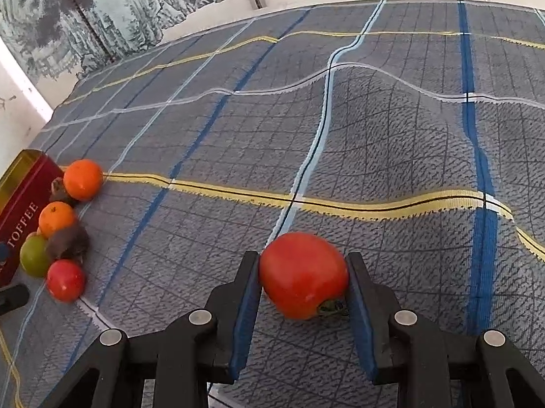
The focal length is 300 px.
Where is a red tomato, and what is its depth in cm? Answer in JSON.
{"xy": [303, 272], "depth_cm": 9.8}
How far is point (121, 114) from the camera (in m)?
0.35
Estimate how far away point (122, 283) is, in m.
0.16
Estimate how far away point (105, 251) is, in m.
0.18
